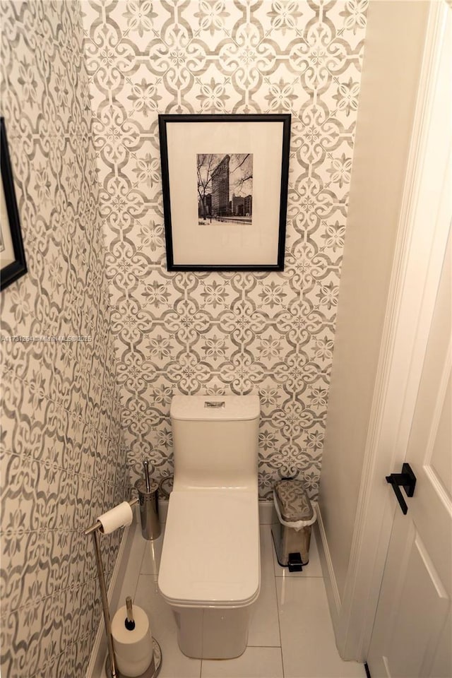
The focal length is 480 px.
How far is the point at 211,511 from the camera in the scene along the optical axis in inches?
75.5

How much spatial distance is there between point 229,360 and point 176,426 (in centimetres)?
36

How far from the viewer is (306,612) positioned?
199 centimetres

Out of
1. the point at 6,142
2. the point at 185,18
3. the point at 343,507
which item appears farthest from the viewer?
the point at 343,507

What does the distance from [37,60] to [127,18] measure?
0.48m

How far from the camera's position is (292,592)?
6.81 feet

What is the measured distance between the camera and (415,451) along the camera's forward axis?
53.2 inches

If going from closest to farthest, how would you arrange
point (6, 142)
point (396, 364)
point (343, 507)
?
point (6, 142)
point (396, 364)
point (343, 507)

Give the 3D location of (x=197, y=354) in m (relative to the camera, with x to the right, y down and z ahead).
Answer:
(-0.12, 0.07, 2.06)

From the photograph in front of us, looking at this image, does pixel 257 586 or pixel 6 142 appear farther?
pixel 257 586

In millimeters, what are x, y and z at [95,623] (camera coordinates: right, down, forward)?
(-487, 1064, 1777)

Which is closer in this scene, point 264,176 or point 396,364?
point 396,364

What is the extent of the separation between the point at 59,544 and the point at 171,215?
1.18m

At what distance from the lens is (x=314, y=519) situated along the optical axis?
211 cm

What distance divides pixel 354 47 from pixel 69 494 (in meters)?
1.73

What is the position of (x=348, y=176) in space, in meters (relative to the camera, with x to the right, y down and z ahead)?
(0.45, -0.60, 1.76)

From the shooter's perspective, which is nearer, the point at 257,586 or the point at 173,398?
the point at 257,586

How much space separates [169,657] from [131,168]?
187 centimetres

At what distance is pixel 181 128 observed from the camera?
1678 millimetres

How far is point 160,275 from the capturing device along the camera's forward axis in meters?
1.91

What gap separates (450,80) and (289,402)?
1403 millimetres

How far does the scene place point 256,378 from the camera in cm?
211

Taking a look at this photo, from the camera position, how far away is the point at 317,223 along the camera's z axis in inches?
72.0
